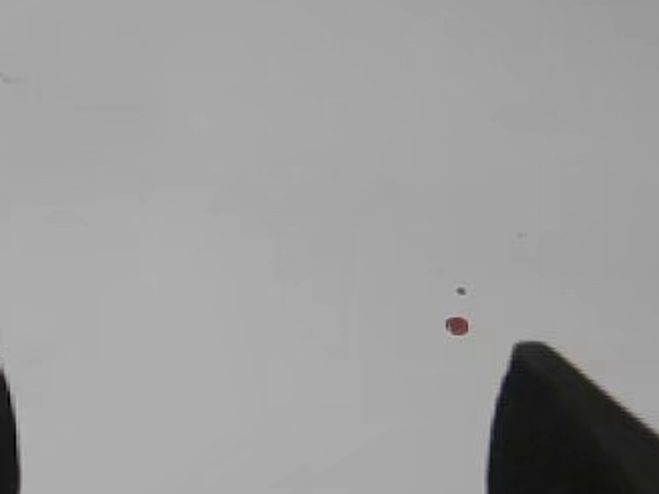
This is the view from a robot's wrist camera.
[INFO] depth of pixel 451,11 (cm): 52.6
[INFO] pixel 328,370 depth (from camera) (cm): 38.3
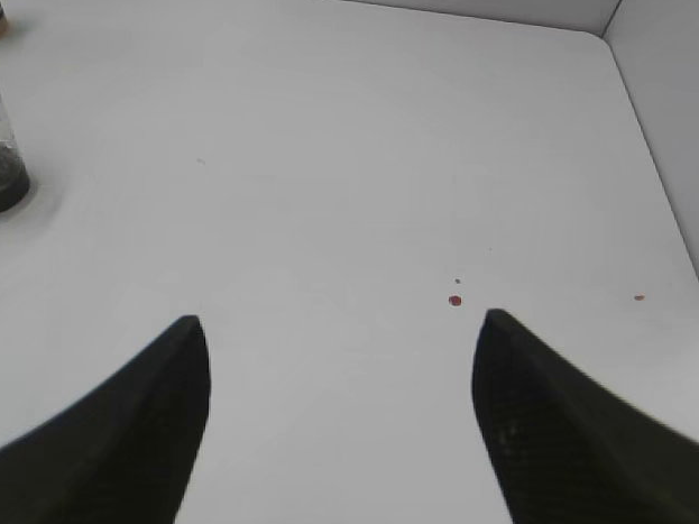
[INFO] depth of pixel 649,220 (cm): 46.5
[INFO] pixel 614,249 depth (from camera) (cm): 44.2
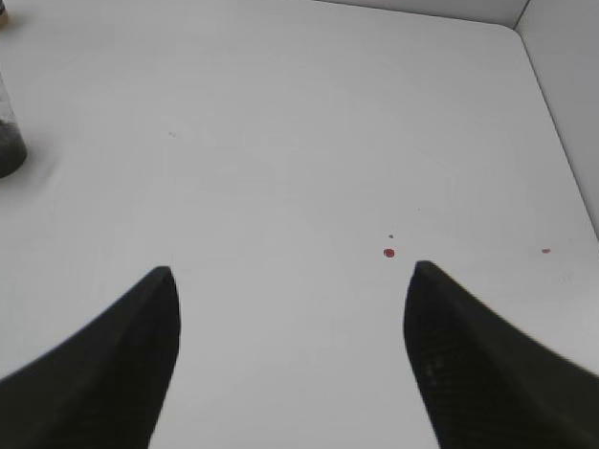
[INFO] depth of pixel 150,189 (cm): 41.7
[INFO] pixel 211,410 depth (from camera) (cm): 31.6
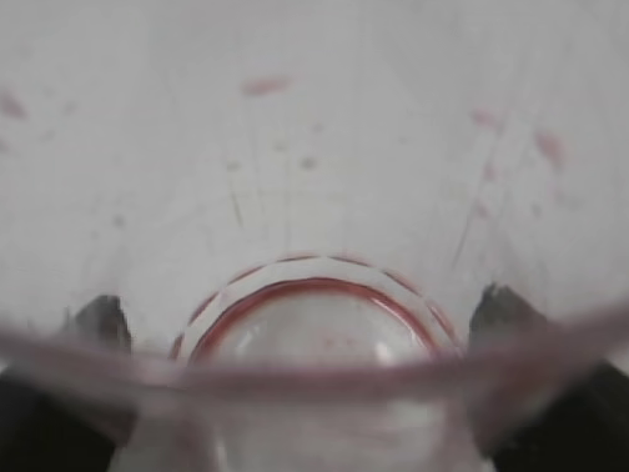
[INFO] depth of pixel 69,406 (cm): 9.5
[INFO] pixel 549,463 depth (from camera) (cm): 9.4
